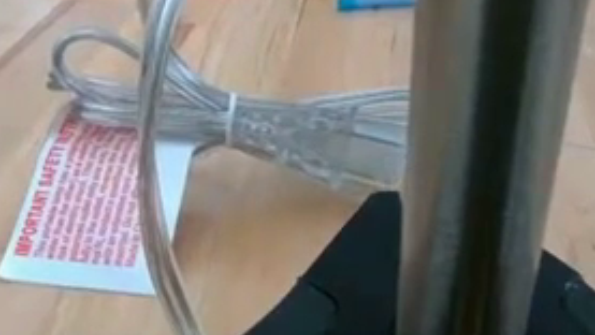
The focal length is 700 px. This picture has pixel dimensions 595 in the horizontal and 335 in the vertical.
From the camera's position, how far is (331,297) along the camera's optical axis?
71mm

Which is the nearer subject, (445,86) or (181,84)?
(445,86)

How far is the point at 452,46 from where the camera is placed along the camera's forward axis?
0.05 metres

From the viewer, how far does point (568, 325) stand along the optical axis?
0.06 meters

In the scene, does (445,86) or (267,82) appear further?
(267,82)

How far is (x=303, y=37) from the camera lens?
0.32 meters

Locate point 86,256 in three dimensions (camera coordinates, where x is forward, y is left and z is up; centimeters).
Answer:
(21.2, 6.1, -2.5)

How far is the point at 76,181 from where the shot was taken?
0.781 ft

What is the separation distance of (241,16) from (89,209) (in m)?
0.15

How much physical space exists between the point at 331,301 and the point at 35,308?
0.15 m

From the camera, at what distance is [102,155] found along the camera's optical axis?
24.9 centimetres

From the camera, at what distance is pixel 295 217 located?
0.738ft

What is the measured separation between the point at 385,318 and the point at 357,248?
0.02 metres

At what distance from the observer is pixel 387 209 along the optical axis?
97 mm

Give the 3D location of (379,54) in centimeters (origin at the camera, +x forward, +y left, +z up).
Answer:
(31.1, -3.7, 5.1)

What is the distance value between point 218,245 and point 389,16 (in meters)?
0.18

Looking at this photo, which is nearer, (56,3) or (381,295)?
(381,295)

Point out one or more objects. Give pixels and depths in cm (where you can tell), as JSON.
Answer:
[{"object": "clear cord", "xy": [209, 99]}, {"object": "red-and-white tag", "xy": [86, 205], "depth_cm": 23.0}, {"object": "metal post", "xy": [499, 35], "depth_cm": 4.4}]
